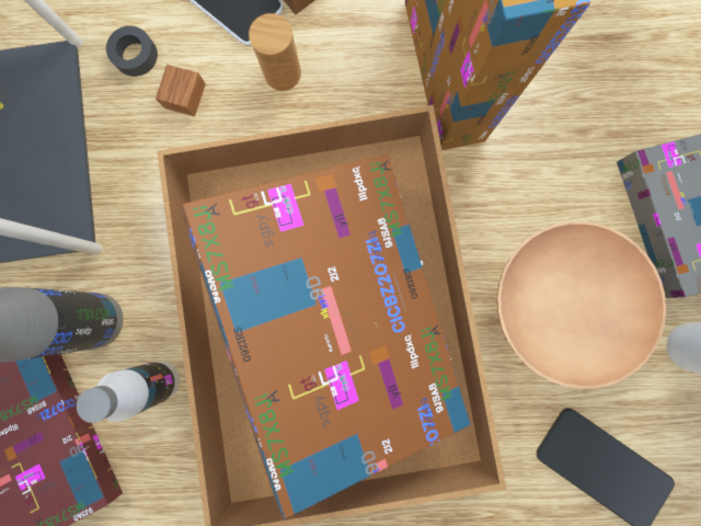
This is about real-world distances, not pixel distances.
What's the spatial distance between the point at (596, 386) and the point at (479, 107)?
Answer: 31.5 cm.
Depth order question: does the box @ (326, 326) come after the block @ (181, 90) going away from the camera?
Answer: No.
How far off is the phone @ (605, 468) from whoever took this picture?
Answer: 52.8 cm.
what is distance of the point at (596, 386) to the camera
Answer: 49.7 cm.
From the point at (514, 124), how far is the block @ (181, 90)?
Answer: 40.5 cm.
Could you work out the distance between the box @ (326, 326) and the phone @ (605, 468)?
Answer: 36.8 cm.
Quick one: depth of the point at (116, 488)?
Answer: 53.4 cm.
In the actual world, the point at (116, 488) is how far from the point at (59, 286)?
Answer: 24.5 cm.
